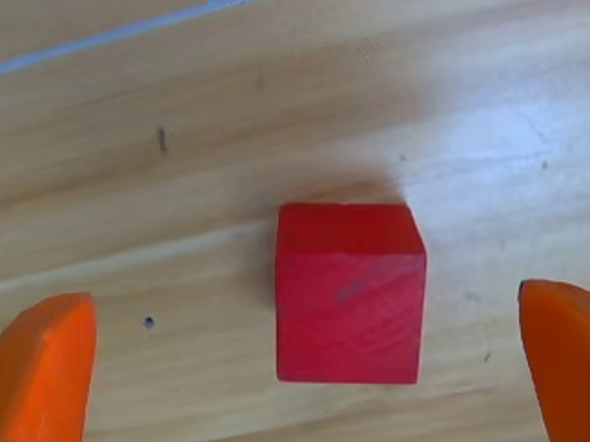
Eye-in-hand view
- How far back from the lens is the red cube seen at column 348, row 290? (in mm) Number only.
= 191
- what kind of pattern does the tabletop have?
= wood grain with a few dark marks
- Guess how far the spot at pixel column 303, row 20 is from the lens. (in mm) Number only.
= 207
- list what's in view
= red block, two orange gripper fingers, wooden surface, blue line
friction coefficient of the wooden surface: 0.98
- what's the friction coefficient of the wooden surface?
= The wooden surface's friction coefficient is 0.98.
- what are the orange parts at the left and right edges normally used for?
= They look like gripper fingers, used for grasping and holding objects.
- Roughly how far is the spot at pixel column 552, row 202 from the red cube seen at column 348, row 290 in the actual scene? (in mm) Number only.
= 76
